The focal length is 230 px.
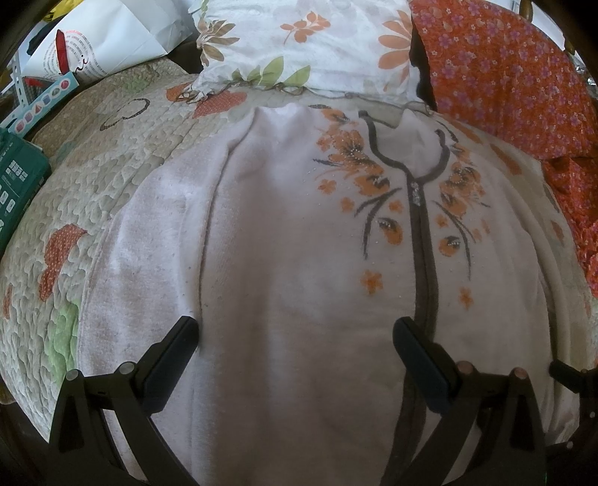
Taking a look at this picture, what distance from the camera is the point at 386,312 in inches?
5.66

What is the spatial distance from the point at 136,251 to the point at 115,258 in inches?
0.94

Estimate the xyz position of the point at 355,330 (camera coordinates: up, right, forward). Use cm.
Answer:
(-5.2, 3.9, 13.9)

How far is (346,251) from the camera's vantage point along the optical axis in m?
0.169

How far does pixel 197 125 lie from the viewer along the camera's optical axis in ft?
0.865

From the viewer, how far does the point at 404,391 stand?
114mm

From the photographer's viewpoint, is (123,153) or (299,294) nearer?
(299,294)

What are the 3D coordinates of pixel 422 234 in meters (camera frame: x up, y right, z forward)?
(0.013, 0.109, 0.177)

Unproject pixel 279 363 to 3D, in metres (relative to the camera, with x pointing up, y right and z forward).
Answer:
(-0.069, -0.010, 0.128)

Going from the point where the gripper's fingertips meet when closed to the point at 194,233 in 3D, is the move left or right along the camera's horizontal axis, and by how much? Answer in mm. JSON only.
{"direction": "left", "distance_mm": 65}

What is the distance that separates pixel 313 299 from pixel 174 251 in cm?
11.2

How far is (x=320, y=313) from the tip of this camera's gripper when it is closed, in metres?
0.022

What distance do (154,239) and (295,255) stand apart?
11.8cm

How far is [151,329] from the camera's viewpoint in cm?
12.9

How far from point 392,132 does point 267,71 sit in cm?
23.4

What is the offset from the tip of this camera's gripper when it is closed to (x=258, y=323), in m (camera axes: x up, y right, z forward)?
(-0.012, -0.023, 0.010)

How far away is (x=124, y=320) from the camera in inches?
5.08

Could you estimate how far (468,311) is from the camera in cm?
13.9

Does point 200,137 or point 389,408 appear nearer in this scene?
point 389,408

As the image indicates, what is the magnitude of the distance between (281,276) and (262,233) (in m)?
0.040

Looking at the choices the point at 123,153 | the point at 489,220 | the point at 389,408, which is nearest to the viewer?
the point at 389,408

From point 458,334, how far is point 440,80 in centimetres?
51.7

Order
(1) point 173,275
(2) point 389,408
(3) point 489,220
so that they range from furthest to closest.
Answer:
(3) point 489,220
(1) point 173,275
(2) point 389,408

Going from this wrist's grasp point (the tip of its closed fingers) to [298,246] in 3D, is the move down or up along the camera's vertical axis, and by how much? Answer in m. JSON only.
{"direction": "up", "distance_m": 0.038}

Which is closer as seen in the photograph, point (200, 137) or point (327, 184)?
point (327, 184)

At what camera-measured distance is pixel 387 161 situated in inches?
9.03

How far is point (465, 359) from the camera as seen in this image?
119mm
